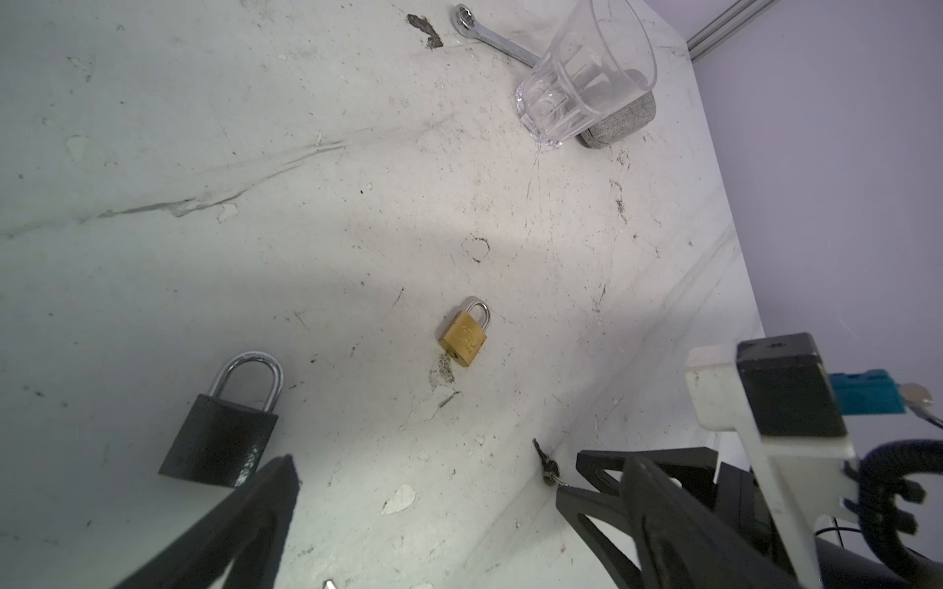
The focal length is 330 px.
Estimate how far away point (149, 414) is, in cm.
13.3
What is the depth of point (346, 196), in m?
0.198
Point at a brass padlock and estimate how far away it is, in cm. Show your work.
Pixel: (463, 338)
Edge pixels: (453, 320), (484, 341)
Span in the image = sqrt((484 - 453)^2 + (341 - 320)^2) = 37 px
Real span: about 2.4 cm
Distance from the camera = focal length * real span / span in the image = 330 * 2.4 / 37 = 21.4 cm
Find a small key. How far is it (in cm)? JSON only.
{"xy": [548, 465], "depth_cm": 23.4}
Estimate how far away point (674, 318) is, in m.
0.379
